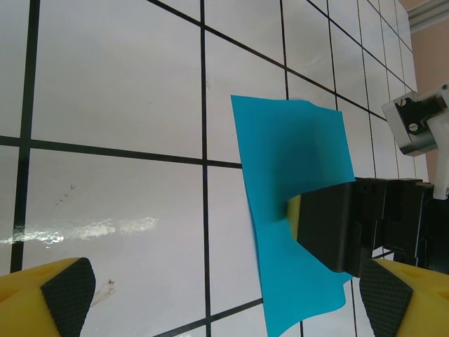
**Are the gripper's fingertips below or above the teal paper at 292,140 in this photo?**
below

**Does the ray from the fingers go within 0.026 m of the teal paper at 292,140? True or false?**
false

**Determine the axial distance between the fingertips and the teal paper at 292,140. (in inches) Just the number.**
6.9

